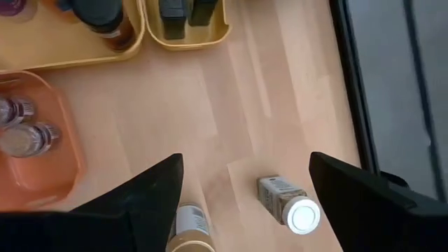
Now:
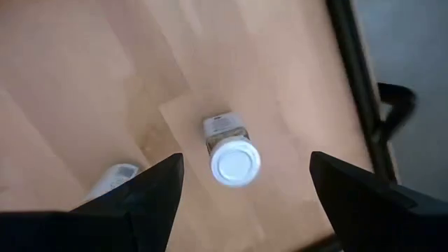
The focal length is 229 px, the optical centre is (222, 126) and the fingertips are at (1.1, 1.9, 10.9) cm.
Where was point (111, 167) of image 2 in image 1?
[183, 207]
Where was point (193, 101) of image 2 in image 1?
[253, 163]
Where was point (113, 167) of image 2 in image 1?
[185, 207]
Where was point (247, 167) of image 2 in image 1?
[312, 220]
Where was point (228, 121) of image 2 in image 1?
[285, 183]
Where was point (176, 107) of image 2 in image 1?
[240, 166]
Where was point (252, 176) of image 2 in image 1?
[314, 227]
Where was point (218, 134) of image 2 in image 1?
[285, 193]
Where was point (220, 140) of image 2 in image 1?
[290, 197]
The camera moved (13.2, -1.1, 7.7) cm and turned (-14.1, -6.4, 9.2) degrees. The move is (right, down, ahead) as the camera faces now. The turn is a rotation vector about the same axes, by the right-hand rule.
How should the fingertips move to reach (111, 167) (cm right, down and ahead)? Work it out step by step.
Match in image 1: (183, 207)
Lens distortion: small
Without the rotation = (183, 207) rotated by (14.1, 6.4, -9.2) degrees = (219, 150)
Disparity in x = 219 - 111 = 108 px
Pixels from centre = 219 - 222 = -3 px
Depth = (focal length * move right - pixels from centre * move ahead) / disparity = (229 * 13.2 - (-3) * 7.7) / 108 = (3022.8 - (-23.1)) / 108 = 3045.9 / 108 = 28.2 cm
Right of the camera = (x - centre x) * depth / focal length = (111 - 222) * 28.2 / 229 = -13.7 cm
Down from the camera = (y - centre y) * depth / focal length = (167 - 126) * 28.2 / 229 = 5.0 cm
Offset = (right, down, depth) - fingertips = (-13.7, 5.0, 28.2) - (1.1, 1.9, 10.9) = (-14.8, 3.1, 17.3) cm
If I closed now, would that point be between the fingertips? no
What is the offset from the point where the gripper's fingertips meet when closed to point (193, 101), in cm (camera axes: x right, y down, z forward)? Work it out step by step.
Match in image 1: (253, 163)
Lens distortion: small
Without the rotation = (253, 163) rotated by (14.1, 6.4, -9.2) degrees = (280, 99)
Disparity in x = 280 - 193 = 87 px
Pixels from centre = 280 - 222 = 58 px
Depth = (focal length * move right - pixels from centre * move ahead) / disparity = (229 * 13.2 - 58 * 7.7) / 87 = (3022.8 - 446.6) / 87 = 2576.2 / 87 = 29.6 cm
Right of the camera = (x - centre x) * depth / focal length = (193 - 222) * 29.6 / 229 = -3.7 cm
Down from the camera = (y - centre y) * depth / focal length = (101 - 126) * 29.6 / 229 = -3.2 cm
Offset = (right, down, depth) - fingertips = (-3.7, -3.2, 29.6) - (1.1, 1.9, 10.9) = (-4.8, -5.1, 18.7) cm
If I closed now, would that point be between the fingertips? no
